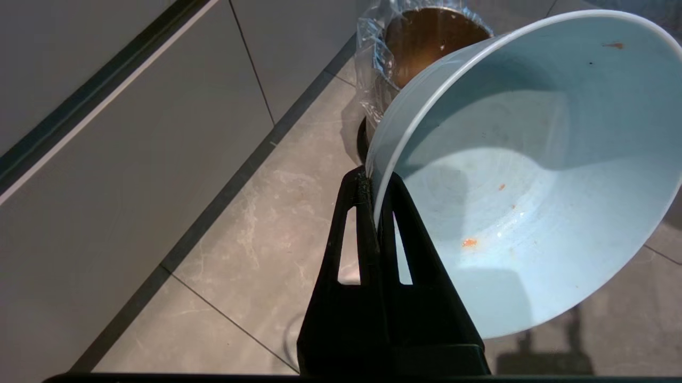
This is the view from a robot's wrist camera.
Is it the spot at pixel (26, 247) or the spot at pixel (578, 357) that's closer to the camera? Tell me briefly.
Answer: The spot at pixel (26, 247), I think.
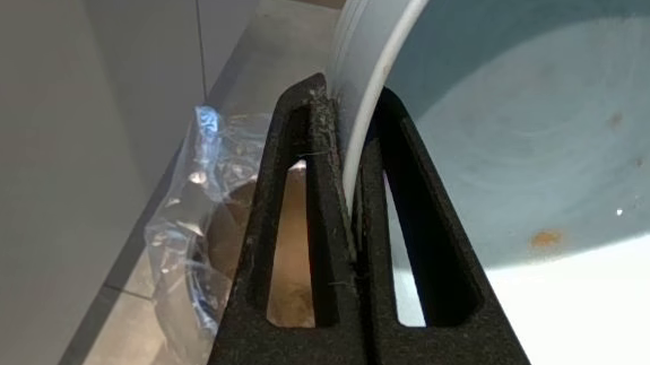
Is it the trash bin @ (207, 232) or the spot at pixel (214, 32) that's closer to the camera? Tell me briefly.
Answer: The trash bin @ (207, 232), I think.
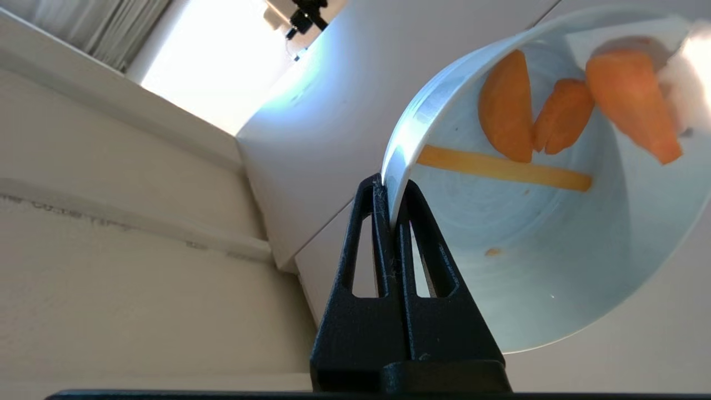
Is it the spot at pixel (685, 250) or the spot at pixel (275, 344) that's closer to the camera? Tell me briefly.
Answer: The spot at pixel (685, 250), I think.
